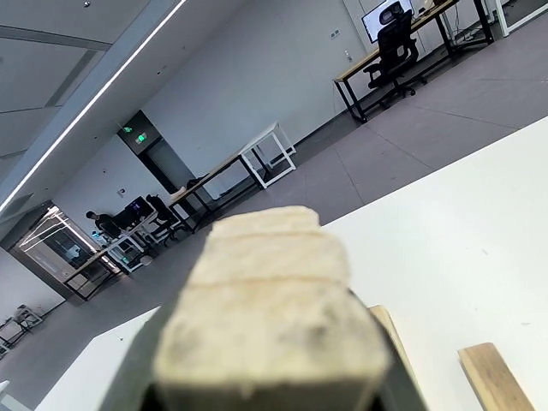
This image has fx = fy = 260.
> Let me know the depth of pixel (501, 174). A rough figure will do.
About 34 cm.
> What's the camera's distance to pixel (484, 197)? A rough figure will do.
About 32 cm.
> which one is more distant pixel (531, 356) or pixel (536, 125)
Pixel (536, 125).
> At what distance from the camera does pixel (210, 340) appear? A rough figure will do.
About 5 cm.
